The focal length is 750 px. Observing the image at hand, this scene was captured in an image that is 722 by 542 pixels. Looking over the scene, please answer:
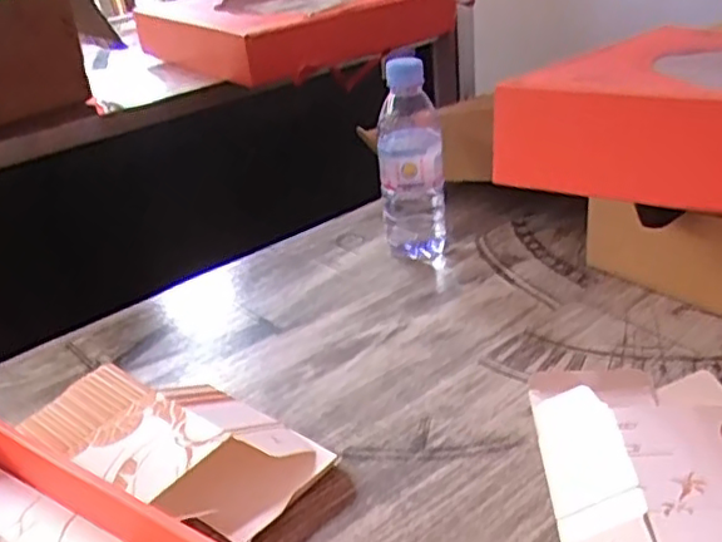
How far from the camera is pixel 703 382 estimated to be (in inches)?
18.45

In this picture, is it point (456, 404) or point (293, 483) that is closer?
point (293, 483)

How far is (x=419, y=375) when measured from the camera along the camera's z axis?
560mm

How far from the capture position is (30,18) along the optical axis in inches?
37.98

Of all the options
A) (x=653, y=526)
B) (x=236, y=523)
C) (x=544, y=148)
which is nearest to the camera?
(x=653, y=526)

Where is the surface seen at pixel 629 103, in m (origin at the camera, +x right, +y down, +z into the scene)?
(0.166, -0.103, 0.455)

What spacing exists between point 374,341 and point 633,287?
0.740 feet

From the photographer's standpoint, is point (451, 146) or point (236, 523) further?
point (451, 146)

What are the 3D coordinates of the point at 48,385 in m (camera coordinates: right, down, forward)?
(-0.246, 0.090, 0.608)

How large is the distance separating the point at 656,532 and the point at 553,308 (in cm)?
25.6

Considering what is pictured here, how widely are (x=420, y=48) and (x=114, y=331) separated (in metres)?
0.808

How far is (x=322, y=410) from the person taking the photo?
1.757 feet

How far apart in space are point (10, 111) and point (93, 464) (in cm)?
72.5

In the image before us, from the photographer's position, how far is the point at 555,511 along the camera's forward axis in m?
0.428

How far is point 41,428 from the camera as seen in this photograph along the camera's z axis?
0.508m

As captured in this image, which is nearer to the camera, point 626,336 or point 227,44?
point 626,336

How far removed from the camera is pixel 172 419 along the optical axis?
19.62 inches

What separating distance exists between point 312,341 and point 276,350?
0.098ft

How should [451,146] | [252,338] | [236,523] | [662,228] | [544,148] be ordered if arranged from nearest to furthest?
[236,523], [544,148], [662,228], [252,338], [451,146]

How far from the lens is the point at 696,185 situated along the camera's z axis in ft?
1.452

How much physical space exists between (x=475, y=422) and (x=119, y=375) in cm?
25.3

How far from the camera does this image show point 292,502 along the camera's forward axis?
1.499 ft

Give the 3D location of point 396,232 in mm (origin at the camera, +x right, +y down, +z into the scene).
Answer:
(34, -36, 705)
